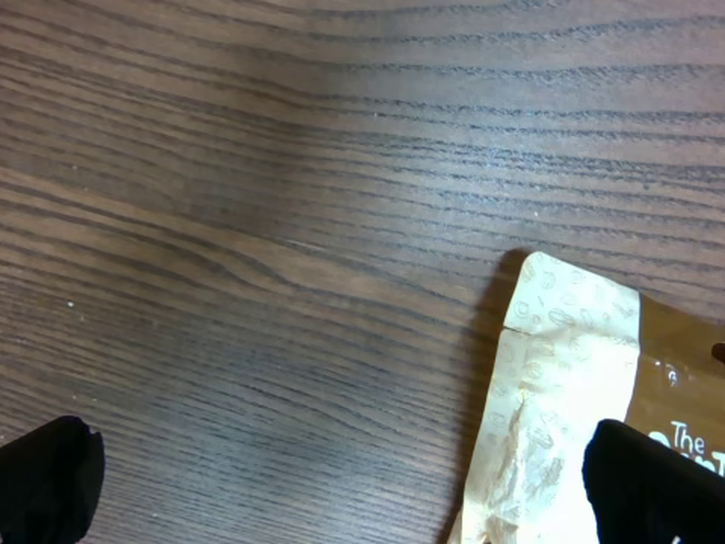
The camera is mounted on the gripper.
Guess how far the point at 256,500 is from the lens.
7.5 inches.
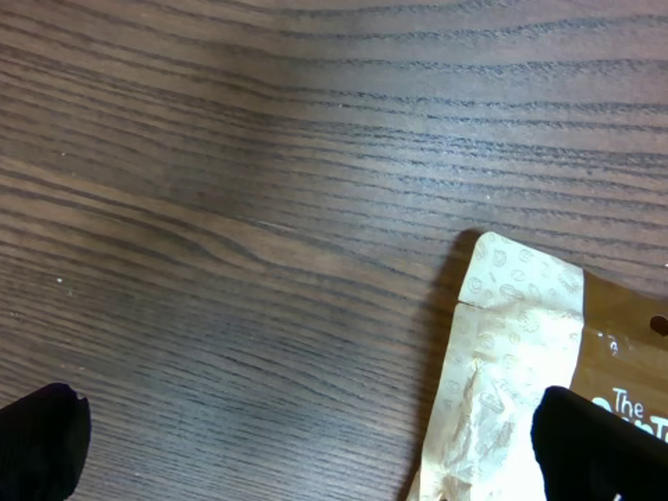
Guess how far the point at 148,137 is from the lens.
6.5 inches.
